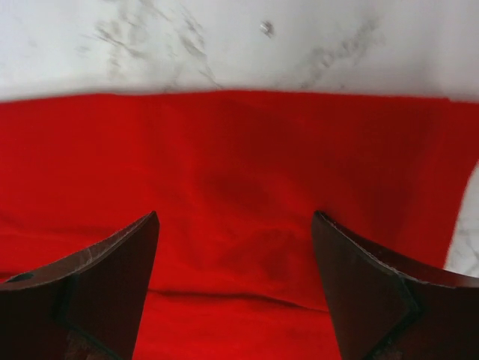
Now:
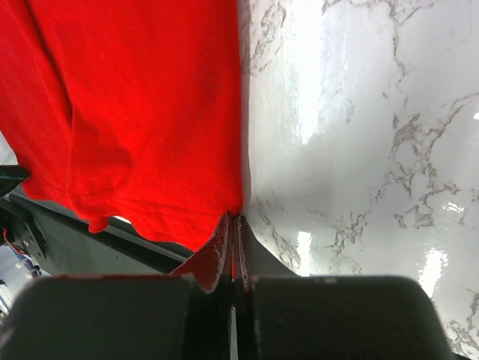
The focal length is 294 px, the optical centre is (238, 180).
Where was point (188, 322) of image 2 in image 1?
on the gripper
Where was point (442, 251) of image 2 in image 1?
out of view
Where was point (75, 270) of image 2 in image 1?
out of view
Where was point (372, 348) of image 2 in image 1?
on the gripper
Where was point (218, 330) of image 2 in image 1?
on the gripper
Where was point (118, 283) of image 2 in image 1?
on the gripper
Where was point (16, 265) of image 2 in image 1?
out of view
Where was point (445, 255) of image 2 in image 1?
out of view
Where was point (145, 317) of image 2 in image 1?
on the gripper
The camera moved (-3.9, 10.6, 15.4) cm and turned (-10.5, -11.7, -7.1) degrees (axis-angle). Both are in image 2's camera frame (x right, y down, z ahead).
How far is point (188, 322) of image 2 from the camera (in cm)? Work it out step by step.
Same point in image 1: it moves with the camera, so can't triangulate
Depth by eye ≈ 3.6 cm
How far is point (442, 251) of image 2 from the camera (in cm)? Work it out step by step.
Same point in image 1: out of view, so can't triangulate
Depth by eye ≈ 10.3 cm
